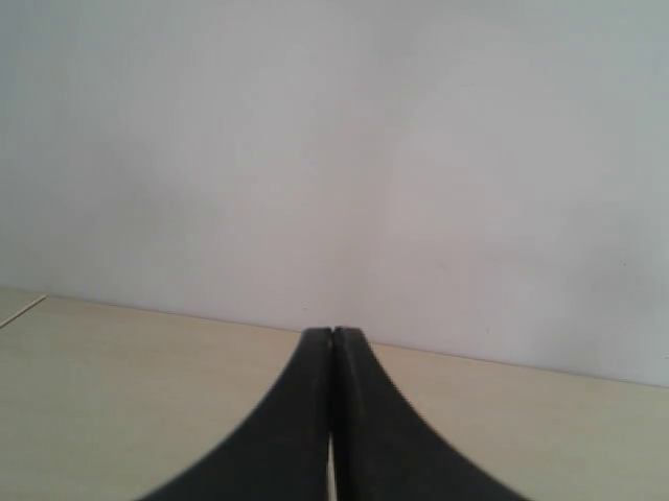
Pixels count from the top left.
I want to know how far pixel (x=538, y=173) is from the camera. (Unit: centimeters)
Approx. 62.0 cm.
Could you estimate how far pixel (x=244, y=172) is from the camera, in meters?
Approx. 0.643 m.
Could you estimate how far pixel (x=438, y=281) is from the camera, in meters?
Approx. 0.675 m.
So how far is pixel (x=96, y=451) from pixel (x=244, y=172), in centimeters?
Approx. 33.9 cm.
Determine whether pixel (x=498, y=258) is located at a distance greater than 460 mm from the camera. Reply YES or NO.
YES.
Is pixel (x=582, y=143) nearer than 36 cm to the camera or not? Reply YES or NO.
NO.
